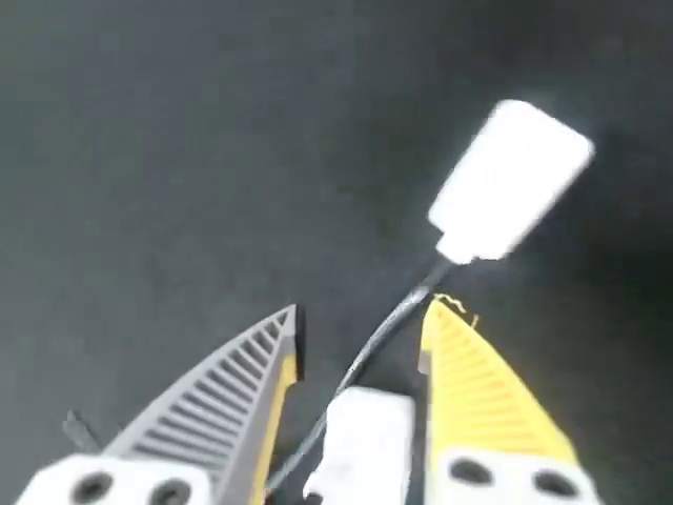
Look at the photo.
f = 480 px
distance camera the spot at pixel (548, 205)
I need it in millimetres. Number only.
181

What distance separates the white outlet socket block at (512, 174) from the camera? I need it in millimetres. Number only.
184

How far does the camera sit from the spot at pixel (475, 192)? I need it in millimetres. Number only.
190

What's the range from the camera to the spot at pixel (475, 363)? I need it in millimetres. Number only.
103

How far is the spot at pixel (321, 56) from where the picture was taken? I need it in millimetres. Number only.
231

